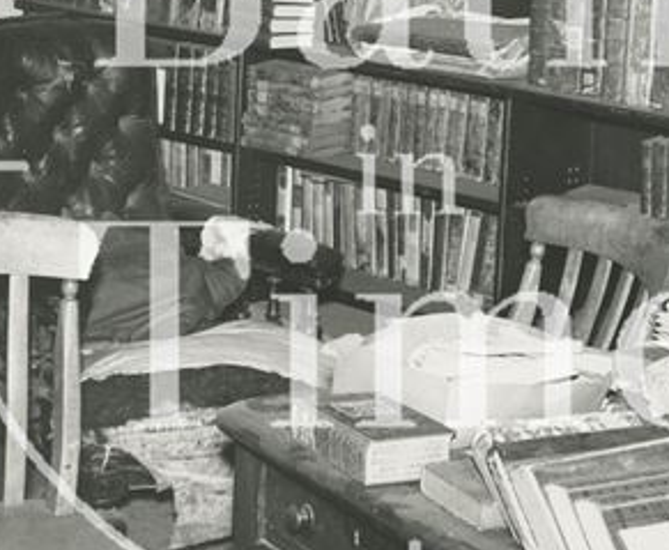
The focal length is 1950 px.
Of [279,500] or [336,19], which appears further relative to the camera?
[336,19]

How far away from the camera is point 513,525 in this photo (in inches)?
80.7

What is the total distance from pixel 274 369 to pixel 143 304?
32 cm

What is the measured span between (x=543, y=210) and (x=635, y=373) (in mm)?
824

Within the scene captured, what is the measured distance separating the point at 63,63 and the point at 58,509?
1.33 meters

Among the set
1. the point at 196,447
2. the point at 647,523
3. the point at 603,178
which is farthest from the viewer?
the point at 603,178

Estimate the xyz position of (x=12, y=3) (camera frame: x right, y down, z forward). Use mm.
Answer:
(-869, -733, 5278)

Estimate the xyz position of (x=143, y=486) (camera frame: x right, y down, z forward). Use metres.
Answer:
(-0.35, 0.39, 3.66)

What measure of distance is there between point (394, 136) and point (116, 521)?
5.02 ft

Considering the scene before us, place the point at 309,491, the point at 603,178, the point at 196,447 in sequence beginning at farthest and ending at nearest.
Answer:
1. the point at 603,178
2. the point at 196,447
3. the point at 309,491

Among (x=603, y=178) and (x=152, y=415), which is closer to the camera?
(x=152, y=415)

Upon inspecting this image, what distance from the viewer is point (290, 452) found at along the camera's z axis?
2.37 meters

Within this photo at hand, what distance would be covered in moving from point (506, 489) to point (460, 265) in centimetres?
237

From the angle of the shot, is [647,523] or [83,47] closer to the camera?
[647,523]

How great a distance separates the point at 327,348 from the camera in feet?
8.56

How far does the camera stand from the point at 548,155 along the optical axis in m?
4.28

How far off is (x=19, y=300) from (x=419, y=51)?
5.47 ft

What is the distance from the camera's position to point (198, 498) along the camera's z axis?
367 cm

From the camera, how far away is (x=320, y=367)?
2693mm

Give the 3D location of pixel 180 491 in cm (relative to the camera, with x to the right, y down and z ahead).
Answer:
(-29, 40, 365)

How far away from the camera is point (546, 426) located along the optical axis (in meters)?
2.26

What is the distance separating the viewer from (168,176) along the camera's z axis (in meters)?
5.04

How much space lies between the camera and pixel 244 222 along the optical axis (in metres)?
4.06
